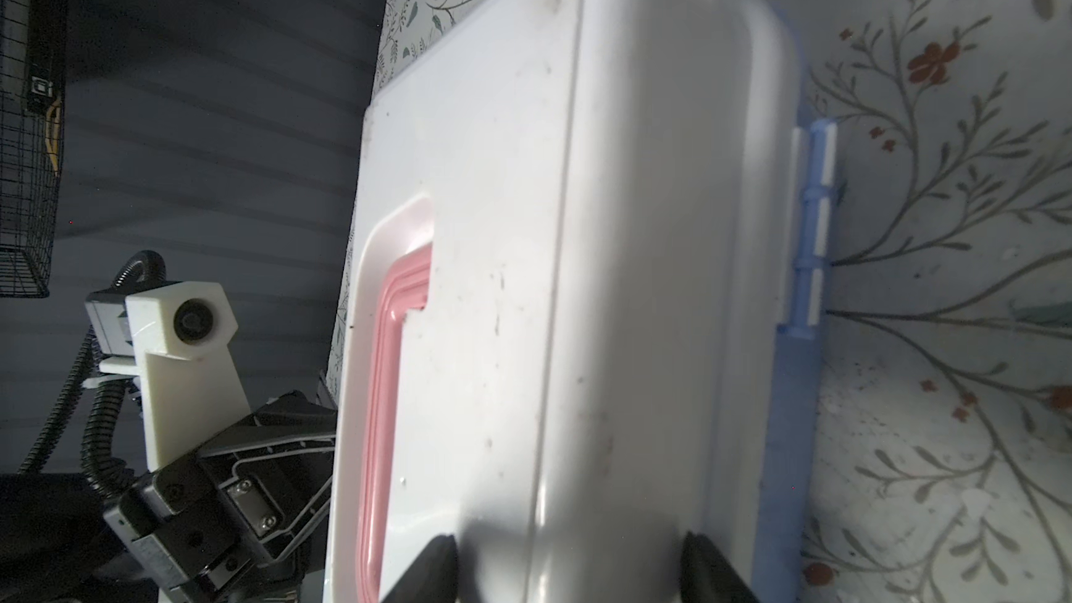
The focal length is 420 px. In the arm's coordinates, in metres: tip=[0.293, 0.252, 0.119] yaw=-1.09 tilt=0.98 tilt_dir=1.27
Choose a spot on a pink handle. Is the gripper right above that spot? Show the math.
Pink handle: at (405, 285)
Where the gripper would land: (567, 559)
Offset right in the picture ≈ -0.056 m
Offset up in the picture ≈ 0.066 m
Picture right, in the arm's axes = (cos(yaw), sin(yaw)) = (cos(-1.09), sin(-1.09)) = (0.462, -0.887)
Picture up, in the arm's axes = (-sin(yaw), cos(yaw)) = (0.887, 0.462)
Move = offset right * picture right + offset up * picture up = -0.056 * (0.462, -0.887) + 0.066 * (0.887, 0.462) = (0.033, 0.080) m
Goal = tip + move = (0.293, 0.252) + (0.033, 0.080) = (0.326, 0.332) m
Distance to move = sqrt(0.033^2 + 0.080^2) = 0.087 m
Lined up (within 0.02 m)? 0.087 >= 0.02, so no
